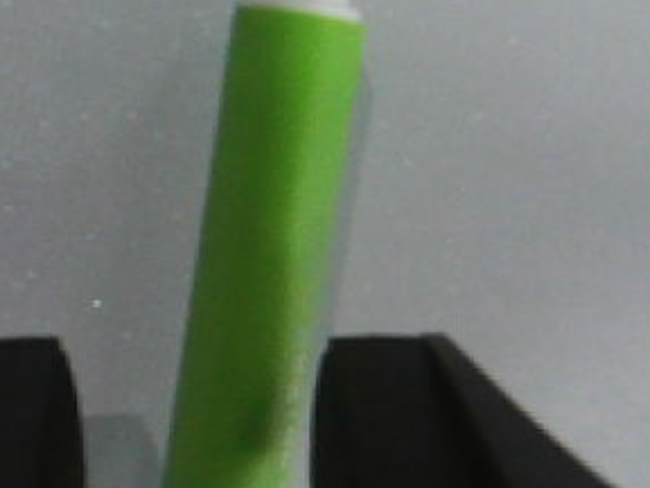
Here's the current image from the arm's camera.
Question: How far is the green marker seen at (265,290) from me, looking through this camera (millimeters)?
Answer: 121

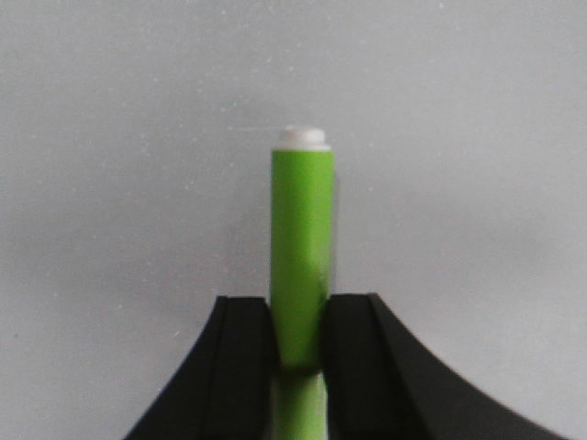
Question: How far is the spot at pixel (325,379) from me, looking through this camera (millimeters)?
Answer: 103

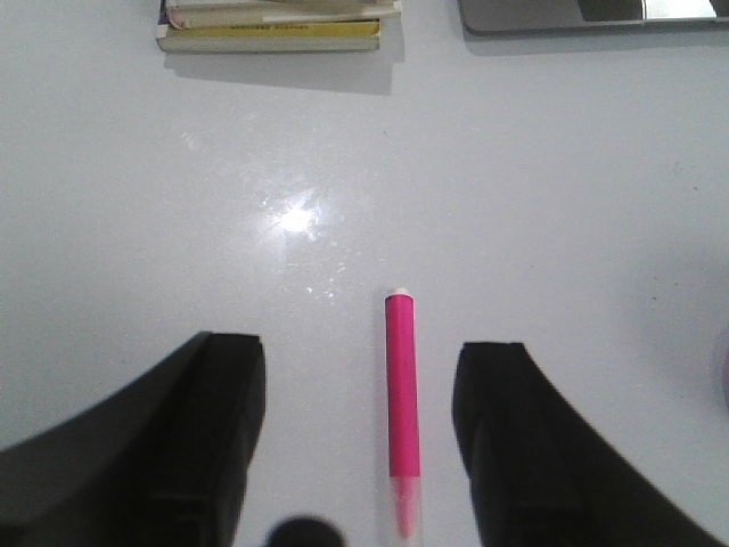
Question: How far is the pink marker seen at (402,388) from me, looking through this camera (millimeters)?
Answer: 286

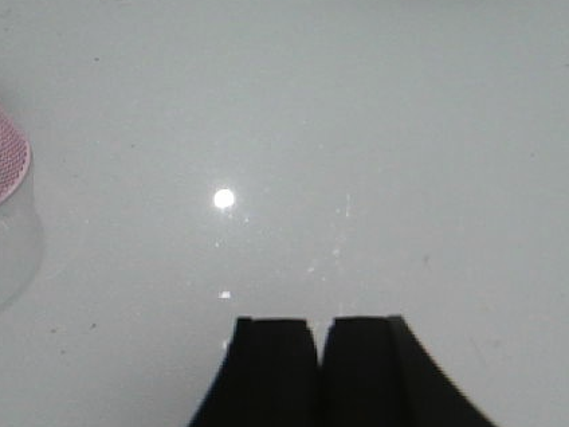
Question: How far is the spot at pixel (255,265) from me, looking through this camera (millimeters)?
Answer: 407

